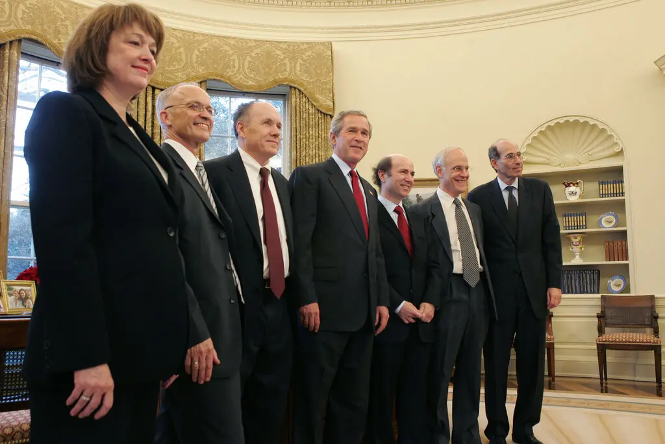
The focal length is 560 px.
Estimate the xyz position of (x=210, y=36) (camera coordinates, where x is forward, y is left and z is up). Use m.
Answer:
(6.34, 1.39, 2.10)

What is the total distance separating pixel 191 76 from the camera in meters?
6.18

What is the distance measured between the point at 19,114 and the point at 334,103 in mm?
3332

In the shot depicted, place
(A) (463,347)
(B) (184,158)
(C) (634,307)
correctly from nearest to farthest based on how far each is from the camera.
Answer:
(B) (184,158)
(A) (463,347)
(C) (634,307)

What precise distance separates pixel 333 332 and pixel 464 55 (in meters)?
5.06

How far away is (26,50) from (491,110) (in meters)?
4.89

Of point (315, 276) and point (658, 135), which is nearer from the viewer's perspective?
point (315, 276)

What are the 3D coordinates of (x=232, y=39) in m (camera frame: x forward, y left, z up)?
(6.43, 1.14, 2.09)

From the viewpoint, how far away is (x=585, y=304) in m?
5.75

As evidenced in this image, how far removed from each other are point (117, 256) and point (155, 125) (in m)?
5.11

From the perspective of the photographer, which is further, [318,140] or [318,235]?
[318,140]

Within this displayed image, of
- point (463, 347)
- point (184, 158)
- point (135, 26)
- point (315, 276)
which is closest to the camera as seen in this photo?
point (135, 26)

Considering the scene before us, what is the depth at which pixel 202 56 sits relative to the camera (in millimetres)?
6281

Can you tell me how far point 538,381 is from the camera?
311 centimetres

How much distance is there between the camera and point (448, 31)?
21.9 feet

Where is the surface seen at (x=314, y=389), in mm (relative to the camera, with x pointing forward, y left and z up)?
(2371, 76, -711)

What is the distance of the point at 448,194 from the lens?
127 inches

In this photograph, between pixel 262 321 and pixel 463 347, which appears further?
pixel 463 347

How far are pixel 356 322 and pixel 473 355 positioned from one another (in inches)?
33.9

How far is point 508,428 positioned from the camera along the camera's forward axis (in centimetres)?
309

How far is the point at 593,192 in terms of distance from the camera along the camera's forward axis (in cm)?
625

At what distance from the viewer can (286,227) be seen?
2322 mm

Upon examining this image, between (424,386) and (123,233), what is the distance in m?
2.12
